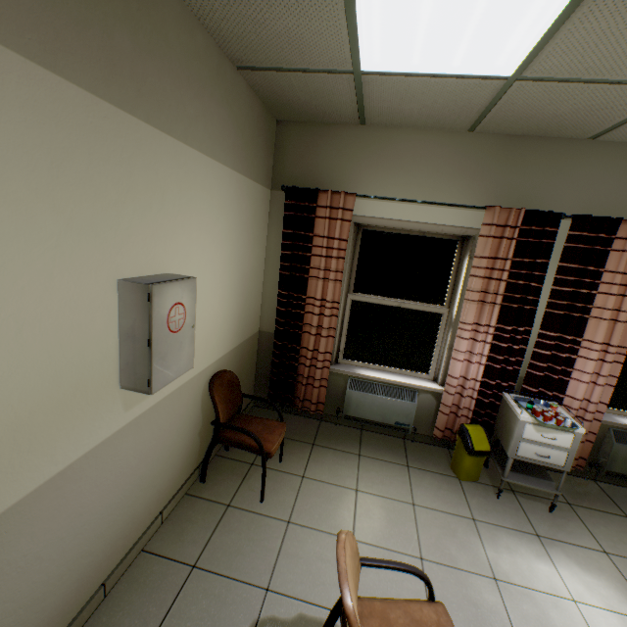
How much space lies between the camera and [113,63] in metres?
1.34

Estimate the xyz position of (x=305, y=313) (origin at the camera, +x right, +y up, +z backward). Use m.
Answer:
(-0.09, 0.01, -3.46)

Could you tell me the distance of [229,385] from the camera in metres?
2.83

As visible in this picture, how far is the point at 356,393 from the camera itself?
3.58 meters

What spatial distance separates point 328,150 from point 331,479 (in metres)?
3.25

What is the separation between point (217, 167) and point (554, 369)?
140 inches

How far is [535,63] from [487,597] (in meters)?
3.34

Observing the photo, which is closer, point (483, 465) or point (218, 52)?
point (218, 52)

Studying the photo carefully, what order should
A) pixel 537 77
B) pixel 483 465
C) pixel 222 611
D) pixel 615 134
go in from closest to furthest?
pixel 222 611, pixel 537 77, pixel 615 134, pixel 483 465

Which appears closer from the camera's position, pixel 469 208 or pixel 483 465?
pixel 469 208

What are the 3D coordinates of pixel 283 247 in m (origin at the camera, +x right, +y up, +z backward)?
(-0.32, 0.72, -3.40)

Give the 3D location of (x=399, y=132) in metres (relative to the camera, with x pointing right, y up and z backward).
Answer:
(0.84, 1.77, -3.08)

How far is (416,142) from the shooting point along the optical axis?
10.1 ft

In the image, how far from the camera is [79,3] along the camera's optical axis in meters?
1.17

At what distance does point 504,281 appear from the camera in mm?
2996

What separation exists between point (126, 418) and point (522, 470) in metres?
3.44

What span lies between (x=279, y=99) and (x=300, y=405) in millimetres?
3096

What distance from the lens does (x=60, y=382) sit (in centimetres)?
134

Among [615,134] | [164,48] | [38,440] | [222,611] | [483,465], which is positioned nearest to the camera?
[38,440]

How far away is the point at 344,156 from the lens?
321 centimetres

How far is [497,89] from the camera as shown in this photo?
2.16 meters

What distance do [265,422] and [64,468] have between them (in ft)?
5.40

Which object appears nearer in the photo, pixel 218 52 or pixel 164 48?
pixel 164 48
